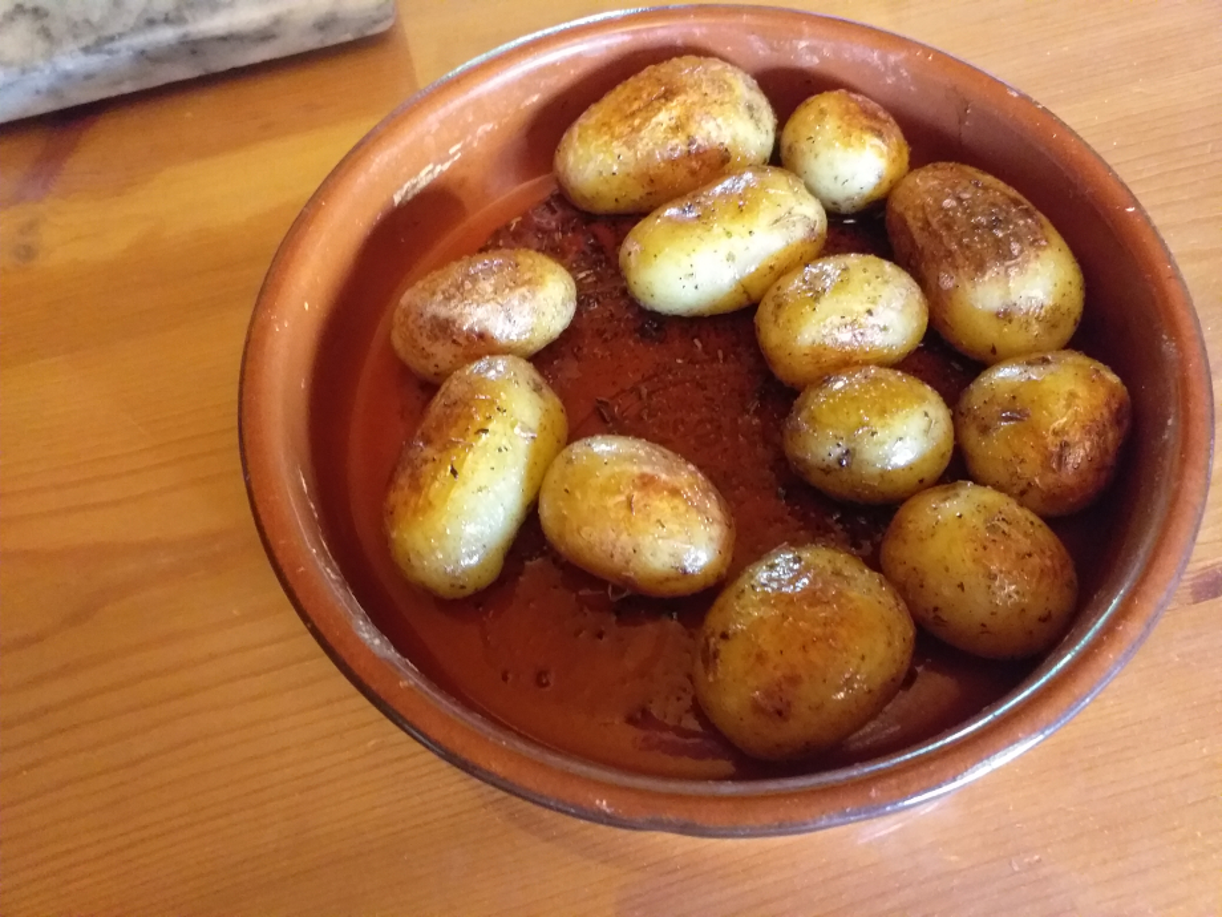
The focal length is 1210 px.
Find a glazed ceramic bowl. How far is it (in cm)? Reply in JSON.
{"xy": [559, 625], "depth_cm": 33.1}
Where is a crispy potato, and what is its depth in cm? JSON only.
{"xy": [473, 473], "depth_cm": 32.3}
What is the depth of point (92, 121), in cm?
43.4
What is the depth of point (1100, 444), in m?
0.32
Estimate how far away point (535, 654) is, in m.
0.33
